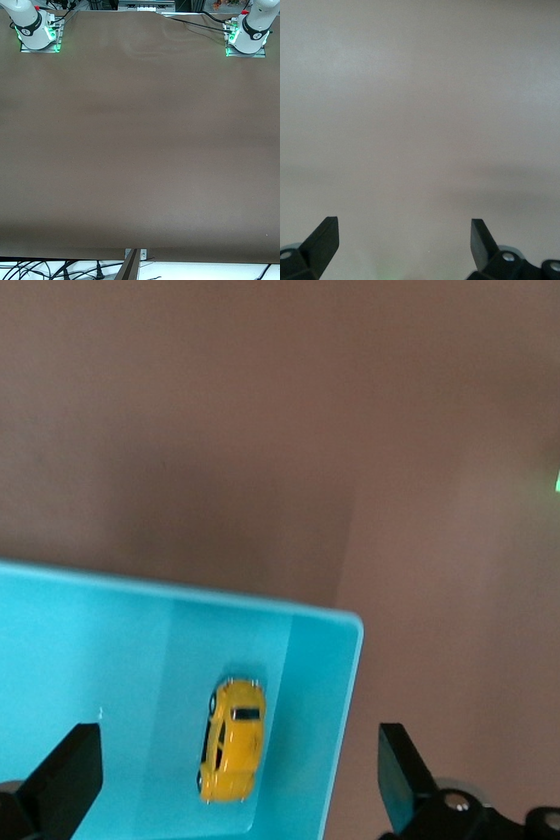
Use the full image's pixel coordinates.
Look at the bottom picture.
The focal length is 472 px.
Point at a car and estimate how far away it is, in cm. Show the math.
Pixel: (232, 740)
Endpoints: (224, 802), (244, 678)
Apparent size = √((244 - 224)² + (802 - 678)²) = 126 px
Physical size ≈ 10.4 cm
Distance = focal length × physical size / apparent size = 472 × 10.4 / 126 = 39.0 cm
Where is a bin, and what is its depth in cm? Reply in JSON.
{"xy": [26, 658], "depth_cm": 34.7}
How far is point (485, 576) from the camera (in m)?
0.507
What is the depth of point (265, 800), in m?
0.424
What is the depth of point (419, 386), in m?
0.453
